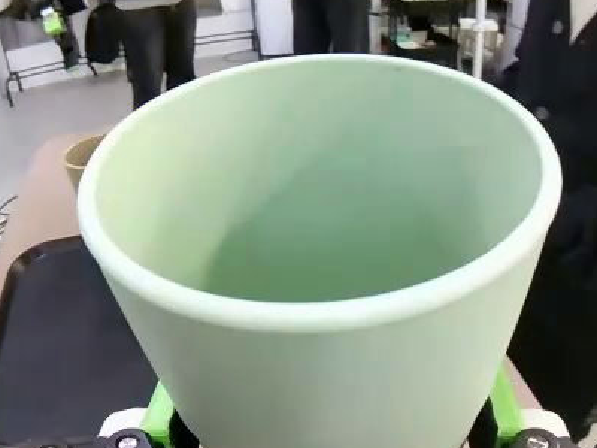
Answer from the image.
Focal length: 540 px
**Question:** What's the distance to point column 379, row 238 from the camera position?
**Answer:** 5.2 in

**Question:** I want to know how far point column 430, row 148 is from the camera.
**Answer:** 4.5 in

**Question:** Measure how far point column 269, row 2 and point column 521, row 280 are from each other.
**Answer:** 167.6 in

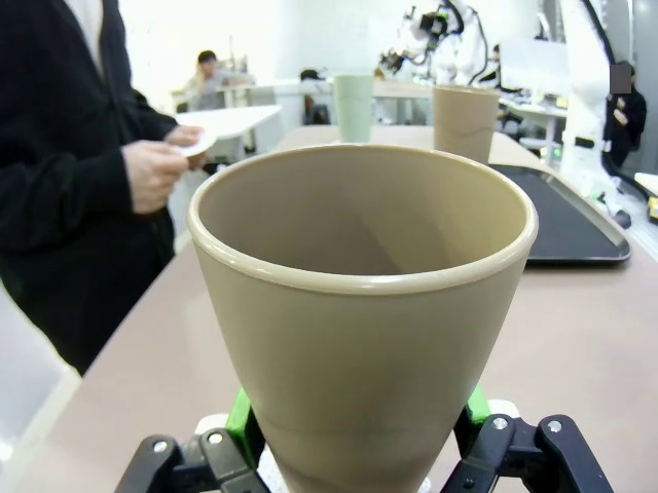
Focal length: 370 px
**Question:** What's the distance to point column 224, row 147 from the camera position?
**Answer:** 45.2 in

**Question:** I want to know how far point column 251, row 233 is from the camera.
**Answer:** 4.4 in

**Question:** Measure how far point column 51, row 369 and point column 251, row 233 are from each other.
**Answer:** 66.6 in

